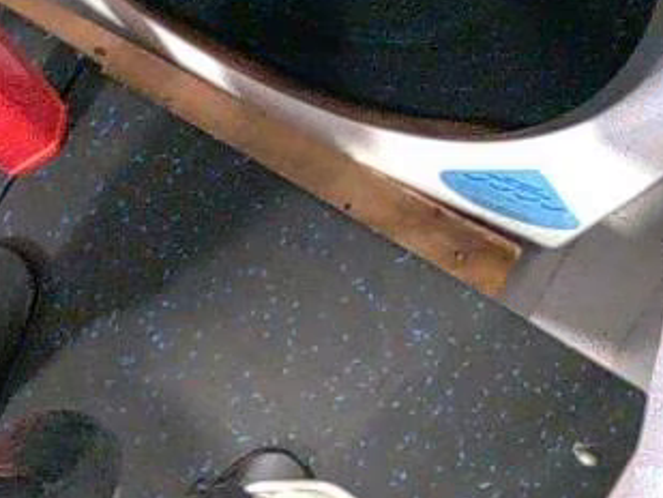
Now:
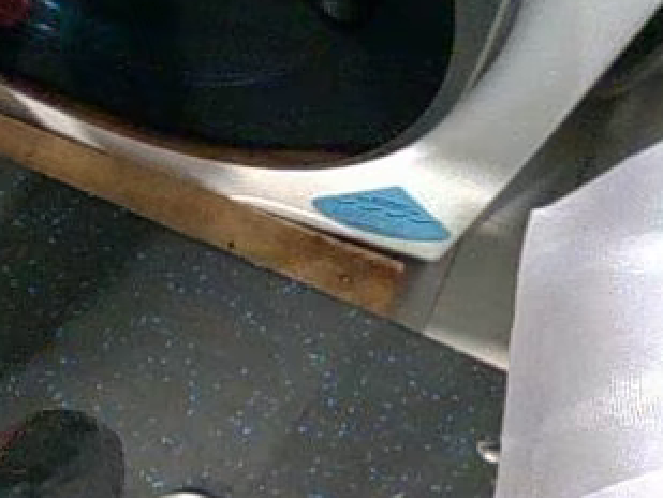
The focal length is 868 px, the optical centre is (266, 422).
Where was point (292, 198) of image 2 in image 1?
[420, 167]
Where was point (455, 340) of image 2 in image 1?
[562, 333]
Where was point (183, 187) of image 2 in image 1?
[308, 142]
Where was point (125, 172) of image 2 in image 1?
[250, 119]
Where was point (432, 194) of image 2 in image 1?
[570, 182]
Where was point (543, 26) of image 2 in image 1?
out of view
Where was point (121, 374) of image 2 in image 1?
[221, 324]
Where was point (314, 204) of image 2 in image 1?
[441, 177]
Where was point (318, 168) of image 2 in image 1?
[454, 140]
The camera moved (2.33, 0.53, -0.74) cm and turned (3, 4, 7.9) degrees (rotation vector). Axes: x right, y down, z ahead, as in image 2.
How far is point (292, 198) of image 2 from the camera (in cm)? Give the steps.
In image 1: (420, 167)
Lens distortion: small
Corrected for the turn = (420, 167) rotated by (-3, -4, -7.9) degrees = (324, 203)
Disparity in x = 324 - 292 = 32 px
Pixels from centre = 324 - 266 = 58 px
Depth = (focal length * move right - pixels from centre * move ahead) / disparity = (868 * 2.33 - 58 * (-0.74)) / 32 = (2022.44 - (-42.92)) / 32 = 2065.36 / 32 = 64.5 cm
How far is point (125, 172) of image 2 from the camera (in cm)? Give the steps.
In image 1: (250, 119)
Lens distortion: small
Corrected for the turn = (250, 119) rotated by (-3, -4, -7.9) degrees = (152, 177)
Disparity in x = 152 - 125 = 27 px
Pixels from centre = 152 - 266 = -114 px
Depth = (focal length * move right - pixels from centre * move ahead) / disparity = (868 * 2.33 - (-114) * (-0.74)) / 27 = (2022.44 - 84.36) / 27 = 1938.08 / 27 = 71.8 cm
